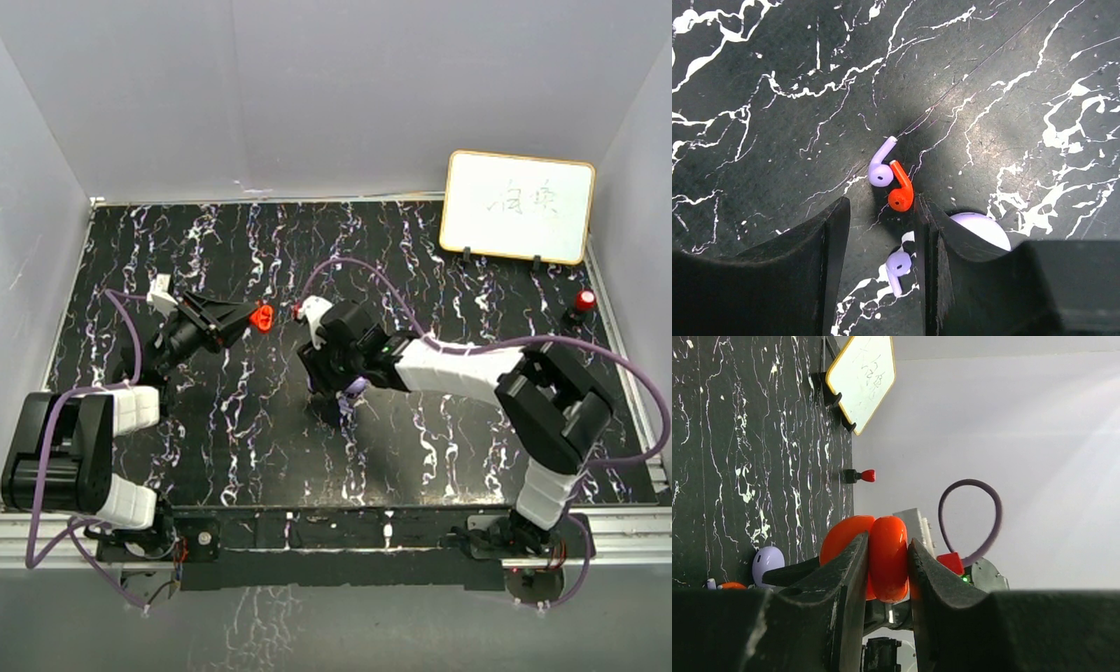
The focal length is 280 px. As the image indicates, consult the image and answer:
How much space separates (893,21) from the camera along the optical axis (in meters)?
0.17

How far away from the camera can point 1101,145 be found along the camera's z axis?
0.16 meters

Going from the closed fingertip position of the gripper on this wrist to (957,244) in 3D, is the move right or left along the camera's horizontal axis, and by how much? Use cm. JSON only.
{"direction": "right", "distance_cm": 2.6}

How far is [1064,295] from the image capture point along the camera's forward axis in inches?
1.23

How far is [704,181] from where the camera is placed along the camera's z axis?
20.2 centimetres

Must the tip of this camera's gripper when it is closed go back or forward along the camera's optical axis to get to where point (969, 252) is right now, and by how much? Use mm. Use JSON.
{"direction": "back", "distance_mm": 78}

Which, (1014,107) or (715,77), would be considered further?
(715,77)

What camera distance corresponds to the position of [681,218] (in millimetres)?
210

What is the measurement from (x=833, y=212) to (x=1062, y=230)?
14.6 cm

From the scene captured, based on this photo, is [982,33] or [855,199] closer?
[982,33]

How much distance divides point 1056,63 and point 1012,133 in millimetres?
47

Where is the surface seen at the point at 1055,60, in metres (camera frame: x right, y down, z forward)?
(0.093, -0.065, 0.160)

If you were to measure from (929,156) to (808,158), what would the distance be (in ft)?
0.27

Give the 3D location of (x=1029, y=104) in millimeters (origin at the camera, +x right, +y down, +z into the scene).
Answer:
(80, -40, 165)

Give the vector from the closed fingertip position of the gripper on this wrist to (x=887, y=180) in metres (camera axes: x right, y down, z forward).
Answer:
(0.003, -0.011, 0.026)

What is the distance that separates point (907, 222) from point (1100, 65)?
149 millimetres

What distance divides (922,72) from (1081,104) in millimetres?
96

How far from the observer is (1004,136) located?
0.557ft

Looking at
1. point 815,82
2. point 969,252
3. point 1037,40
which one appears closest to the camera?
point 969,252

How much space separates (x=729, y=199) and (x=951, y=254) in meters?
0.19

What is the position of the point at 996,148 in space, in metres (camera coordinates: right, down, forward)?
(0.062, -0.014, 0.171)

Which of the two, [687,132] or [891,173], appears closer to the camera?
[891,173]

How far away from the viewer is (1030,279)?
1.49 inches

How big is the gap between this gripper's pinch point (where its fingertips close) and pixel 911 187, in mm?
33

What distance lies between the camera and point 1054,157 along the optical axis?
6.60 inches

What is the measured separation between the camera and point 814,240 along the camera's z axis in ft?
0.28

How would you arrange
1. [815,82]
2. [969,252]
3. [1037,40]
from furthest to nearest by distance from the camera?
[815,82] → [1037,40] → [969,252]
